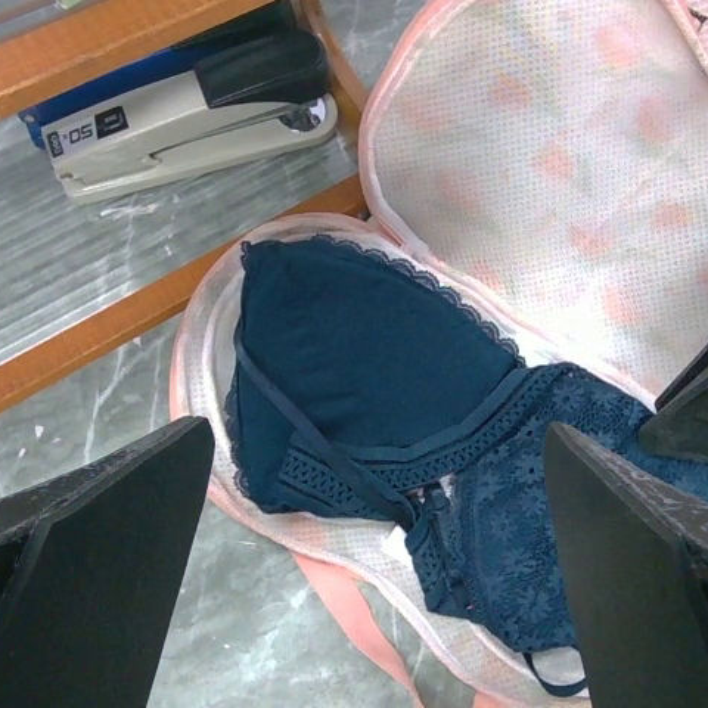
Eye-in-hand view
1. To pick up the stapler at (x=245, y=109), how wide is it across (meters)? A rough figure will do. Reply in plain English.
A gripper closing on the stapler at (x=245, y=109) needs an opening of about 0.05 m.
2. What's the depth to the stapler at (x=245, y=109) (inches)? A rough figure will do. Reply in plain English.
In camera coordinates, the stapler at (x=245, y=109) has a depth of 13 in.
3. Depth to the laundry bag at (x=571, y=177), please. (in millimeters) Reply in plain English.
From the viewpoint of this photo, the laundry bag at (x=571, y=177) is 344 mm away.
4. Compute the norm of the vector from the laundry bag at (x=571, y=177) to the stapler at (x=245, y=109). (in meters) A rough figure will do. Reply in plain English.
Taking depth into account, the laundry bag at (x=571, y=177) and the stapler at (x=245, y=109) are 0.18 m apart.
